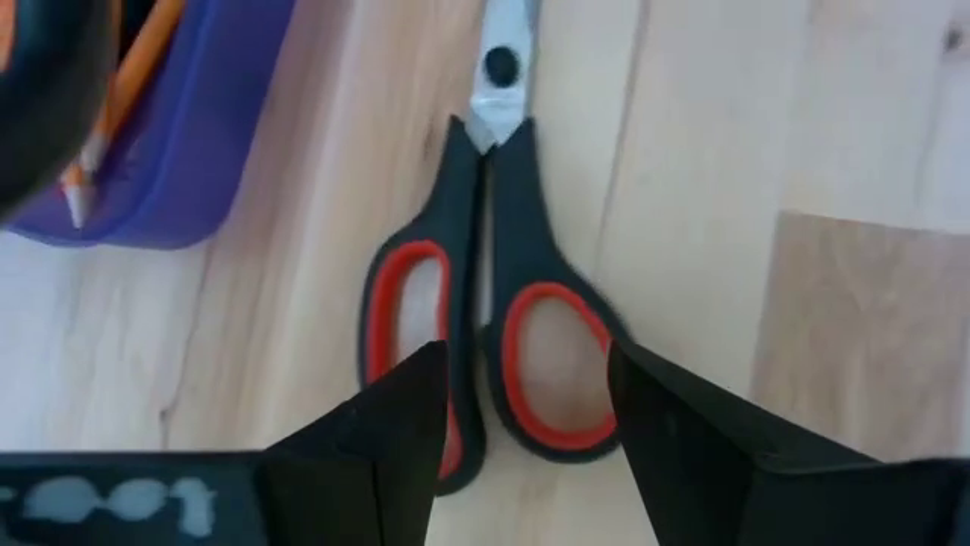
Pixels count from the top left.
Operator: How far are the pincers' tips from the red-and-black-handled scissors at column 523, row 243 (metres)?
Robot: around 0.034m
